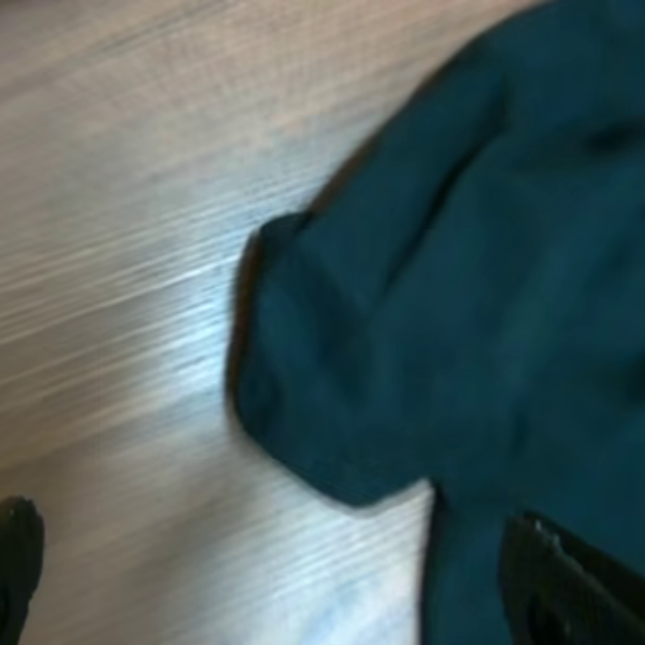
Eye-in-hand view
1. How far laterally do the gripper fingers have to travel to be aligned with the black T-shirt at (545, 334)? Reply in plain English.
For the black T-shirt at (545, 334): 4.6in right.
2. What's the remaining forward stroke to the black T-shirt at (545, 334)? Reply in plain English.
Approximately 6.0in.
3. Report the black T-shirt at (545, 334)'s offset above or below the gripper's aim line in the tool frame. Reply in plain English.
Move 1.6in down.
